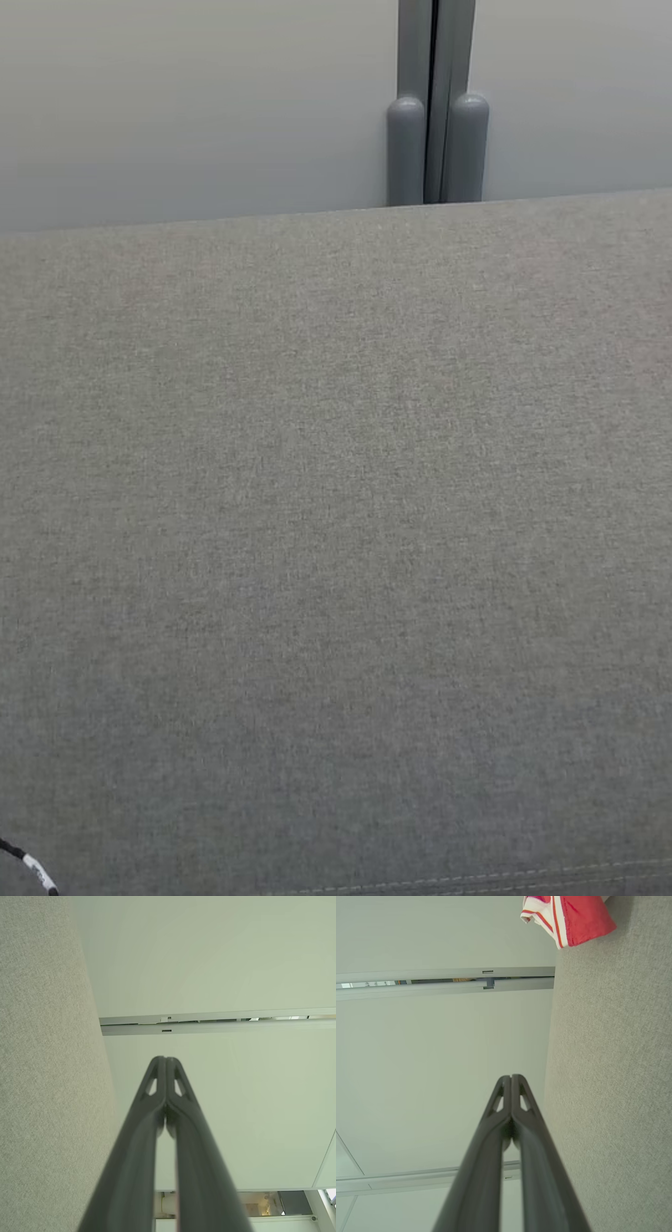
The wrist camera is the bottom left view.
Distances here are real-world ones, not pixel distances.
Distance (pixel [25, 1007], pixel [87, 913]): 58cm
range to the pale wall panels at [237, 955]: 71cm
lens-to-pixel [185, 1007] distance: 79cm
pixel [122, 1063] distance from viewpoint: 96cm
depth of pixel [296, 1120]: 105cm
